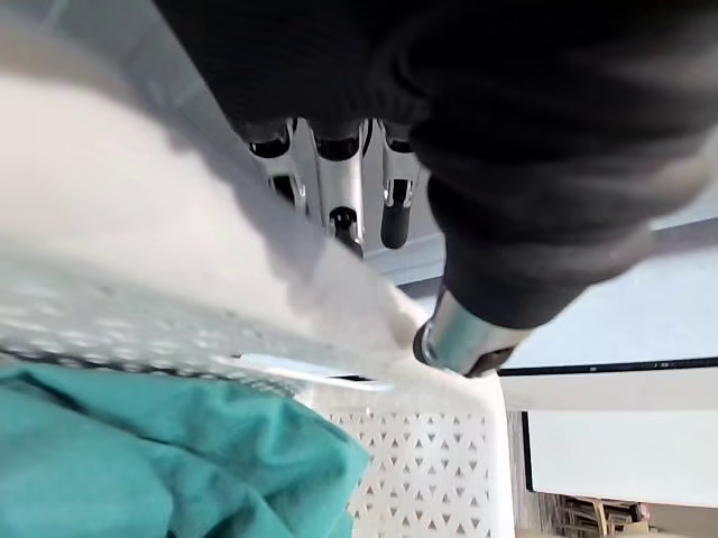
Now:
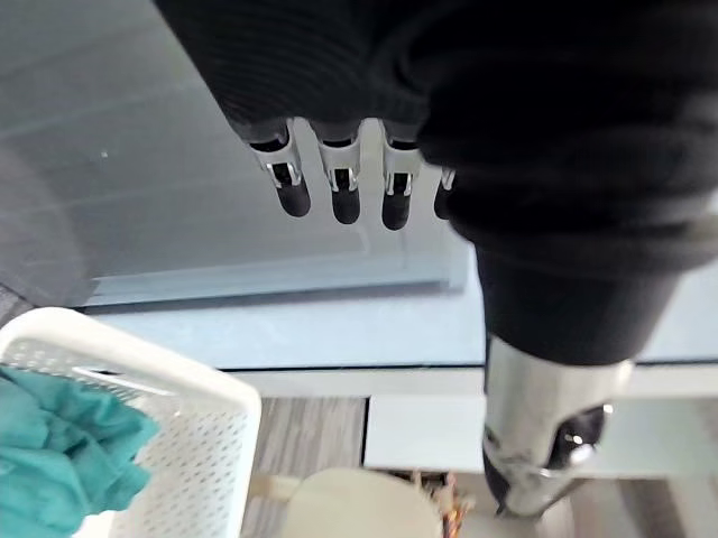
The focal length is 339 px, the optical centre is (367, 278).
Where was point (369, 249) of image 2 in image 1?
hidden
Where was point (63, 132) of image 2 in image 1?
hidden
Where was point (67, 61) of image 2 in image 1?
out of view
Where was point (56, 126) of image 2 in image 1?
hidden
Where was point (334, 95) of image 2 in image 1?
on the gripper
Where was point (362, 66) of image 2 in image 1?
on the gripper
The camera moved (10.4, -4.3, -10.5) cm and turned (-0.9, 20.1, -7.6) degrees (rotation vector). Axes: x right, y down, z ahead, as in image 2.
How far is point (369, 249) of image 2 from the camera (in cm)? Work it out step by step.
Same point in image 1: hidden, so can't triangulate
Depth: about 38.6 cm
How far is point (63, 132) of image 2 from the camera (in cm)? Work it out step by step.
Same point in image 1: hidden, so can't triangulate
Depth: about 29.0 cm
